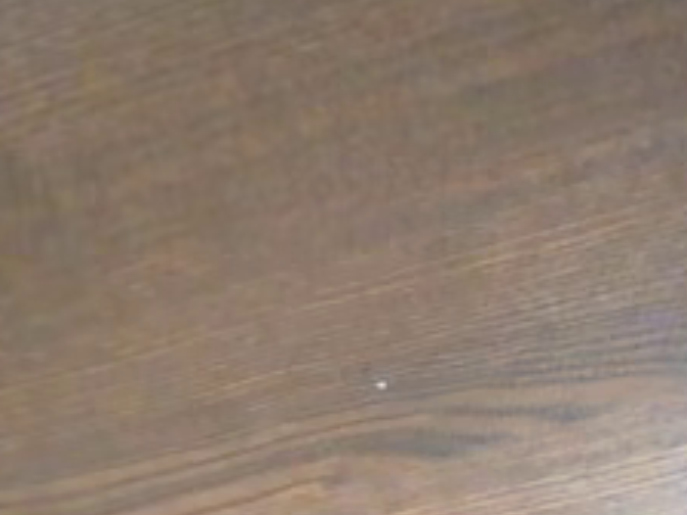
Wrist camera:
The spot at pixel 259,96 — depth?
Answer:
roughly 402 mm
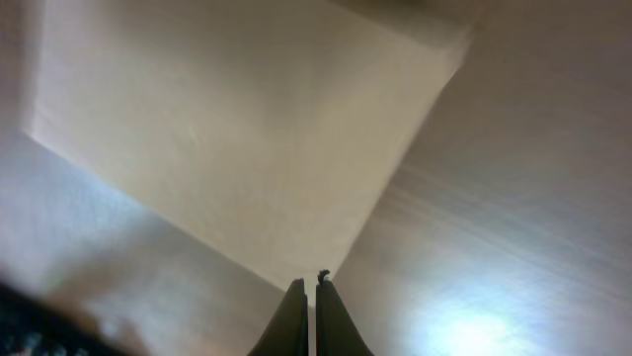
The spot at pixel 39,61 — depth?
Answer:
roughly 302 mm
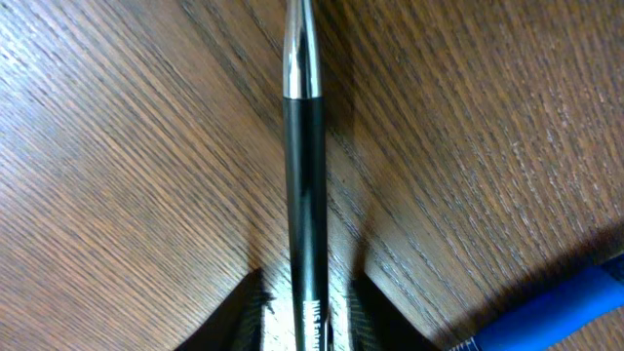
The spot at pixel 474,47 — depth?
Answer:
roughly 69 mm
